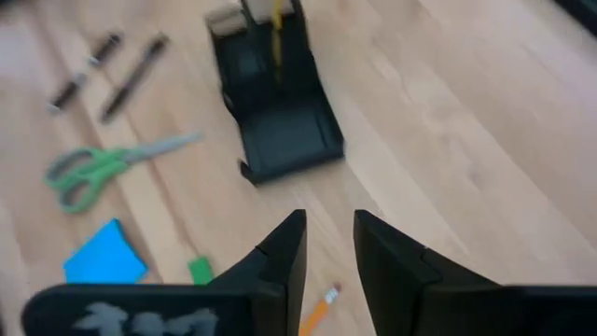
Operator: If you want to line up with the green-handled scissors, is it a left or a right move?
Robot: Left
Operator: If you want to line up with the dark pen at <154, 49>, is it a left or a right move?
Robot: Left
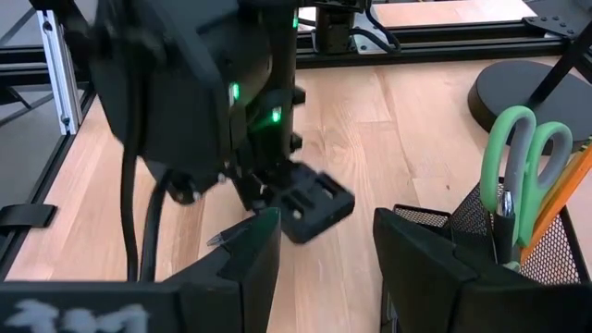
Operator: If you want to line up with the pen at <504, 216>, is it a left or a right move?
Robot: Right
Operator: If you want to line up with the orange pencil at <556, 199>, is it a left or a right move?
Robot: Right
